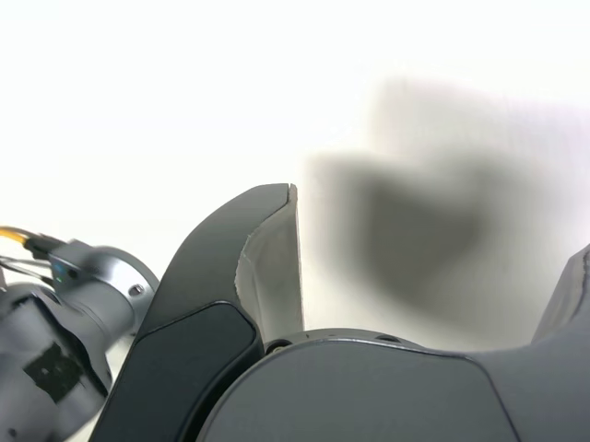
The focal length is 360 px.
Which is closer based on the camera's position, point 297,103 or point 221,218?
point 221,218

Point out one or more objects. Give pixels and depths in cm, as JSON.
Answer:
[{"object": "table", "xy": [185, 92], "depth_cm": 24.9}]

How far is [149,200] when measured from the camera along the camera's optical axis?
301 millimetres

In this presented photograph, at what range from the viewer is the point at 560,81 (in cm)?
18.6

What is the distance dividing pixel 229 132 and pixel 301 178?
61 mm

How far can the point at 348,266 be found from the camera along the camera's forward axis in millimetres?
272

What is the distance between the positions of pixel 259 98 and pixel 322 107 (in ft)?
0.139

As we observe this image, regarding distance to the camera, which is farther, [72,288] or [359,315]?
[72,288]

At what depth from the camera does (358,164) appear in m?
0.236

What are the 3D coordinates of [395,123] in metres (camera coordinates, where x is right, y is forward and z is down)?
(0.063, 0.219, -0.060)

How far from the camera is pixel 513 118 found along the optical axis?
0.654 ft

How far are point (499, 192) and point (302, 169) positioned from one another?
0.408 feet

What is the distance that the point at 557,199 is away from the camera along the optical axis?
211mm

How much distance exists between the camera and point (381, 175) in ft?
0.771

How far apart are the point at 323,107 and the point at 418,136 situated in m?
0.061

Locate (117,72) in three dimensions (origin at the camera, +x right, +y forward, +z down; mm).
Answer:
(-126, 258, -108)

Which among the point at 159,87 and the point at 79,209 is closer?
the point at 159,87

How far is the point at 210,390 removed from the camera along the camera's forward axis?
0.060 m
